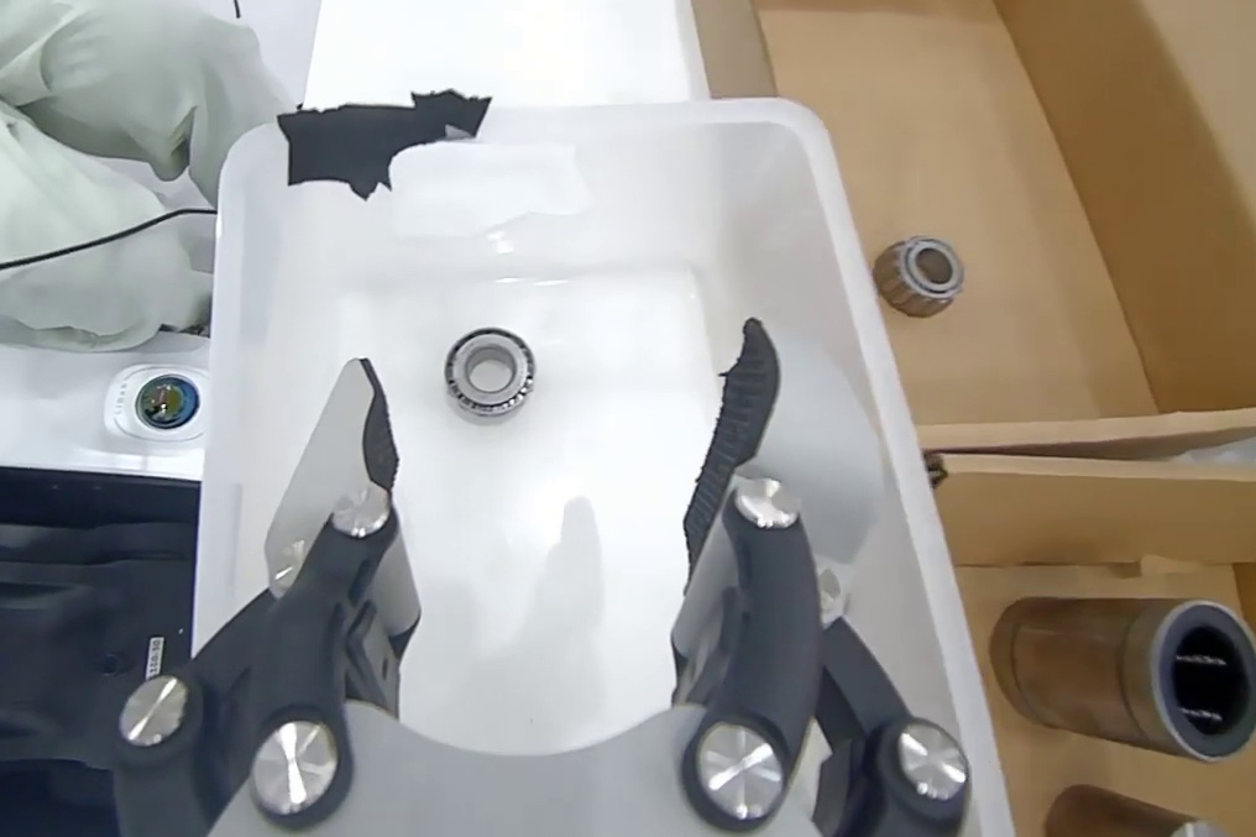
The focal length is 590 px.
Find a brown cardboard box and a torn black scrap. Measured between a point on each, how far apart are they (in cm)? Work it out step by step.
Brown cardboard box: pixel (1110, 99), depth ≈ 28.4 cm
Torn black scrap: pixel (346, 144), depth ≈ 19.0 cm
Offset in the image plane ≈ 36.8 cm
Depth offset = 28.4 − 19.0 = 9.4 cm
Distance = √(offset in the image plane² + depth offset²) = √(36.8² + 9.4²) = 38.0 cm
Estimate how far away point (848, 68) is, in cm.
32.2
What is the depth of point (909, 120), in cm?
31.2
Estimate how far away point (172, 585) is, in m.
0.53
